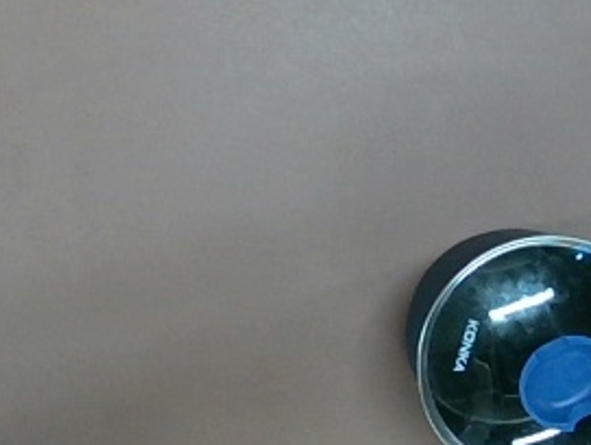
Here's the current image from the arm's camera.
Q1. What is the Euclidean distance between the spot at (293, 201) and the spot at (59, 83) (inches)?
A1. 7.6 inches.

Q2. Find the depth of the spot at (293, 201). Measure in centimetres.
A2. 63.5 centimetres.

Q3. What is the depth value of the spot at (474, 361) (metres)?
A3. 0.579 metres.

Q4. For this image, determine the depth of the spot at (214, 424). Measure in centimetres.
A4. 65.3 centimetres.

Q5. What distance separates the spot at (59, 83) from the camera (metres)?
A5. 0.619 metres.

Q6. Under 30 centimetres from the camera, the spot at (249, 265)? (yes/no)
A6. No.

